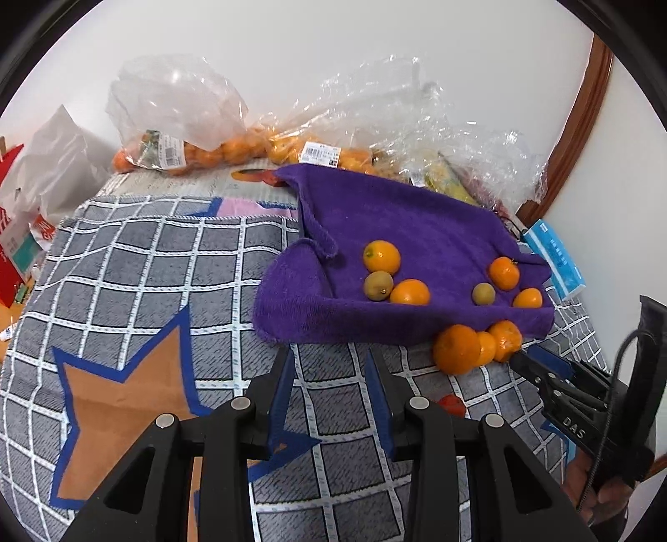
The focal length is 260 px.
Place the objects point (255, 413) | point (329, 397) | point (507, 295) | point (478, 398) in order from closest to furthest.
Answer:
point (255, 413)
point (329, 397)
point (478, 398)
point (507, 295)

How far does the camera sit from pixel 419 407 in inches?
2.89

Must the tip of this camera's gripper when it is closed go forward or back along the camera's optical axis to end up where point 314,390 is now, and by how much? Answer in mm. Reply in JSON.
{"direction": "forward", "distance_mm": 26}

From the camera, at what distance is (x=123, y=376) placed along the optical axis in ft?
0.40

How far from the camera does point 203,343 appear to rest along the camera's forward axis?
0.500 ft

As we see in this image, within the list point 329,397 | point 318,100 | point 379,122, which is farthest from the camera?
point 379,122

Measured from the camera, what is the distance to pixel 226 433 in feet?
0.20

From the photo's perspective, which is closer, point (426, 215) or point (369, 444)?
point (369, 444)

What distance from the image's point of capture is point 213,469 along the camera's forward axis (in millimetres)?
48

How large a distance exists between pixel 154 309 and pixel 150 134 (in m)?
0.23

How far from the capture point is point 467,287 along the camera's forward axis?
0.26 m

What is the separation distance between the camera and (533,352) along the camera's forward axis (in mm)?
190

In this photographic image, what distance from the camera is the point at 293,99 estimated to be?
0.31 metres

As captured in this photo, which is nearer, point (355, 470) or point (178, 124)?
point (355, 470)

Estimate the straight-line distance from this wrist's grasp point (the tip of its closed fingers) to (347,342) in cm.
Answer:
5.5

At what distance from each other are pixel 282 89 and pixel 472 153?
33.5 centimetres

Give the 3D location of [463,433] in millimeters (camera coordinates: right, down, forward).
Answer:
(43, 46, 64)

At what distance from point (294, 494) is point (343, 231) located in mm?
238

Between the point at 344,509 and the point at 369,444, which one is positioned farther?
the point at 369,444

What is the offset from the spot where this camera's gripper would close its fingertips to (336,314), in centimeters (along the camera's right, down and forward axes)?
(0.5, -1.9, 3.3)

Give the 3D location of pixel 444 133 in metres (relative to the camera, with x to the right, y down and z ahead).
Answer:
(0.194, -0.264, 0.342)

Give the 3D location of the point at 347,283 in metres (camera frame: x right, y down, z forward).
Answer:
(0.016, -0.005, 0.218)

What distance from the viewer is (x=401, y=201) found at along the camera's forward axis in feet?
1.06

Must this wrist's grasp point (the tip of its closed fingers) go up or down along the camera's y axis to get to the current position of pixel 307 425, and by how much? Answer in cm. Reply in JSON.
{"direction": "down", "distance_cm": 4.6}

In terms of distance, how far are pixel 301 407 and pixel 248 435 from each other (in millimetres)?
83

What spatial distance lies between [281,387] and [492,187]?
1.546 feet

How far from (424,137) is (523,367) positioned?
14.63 inches
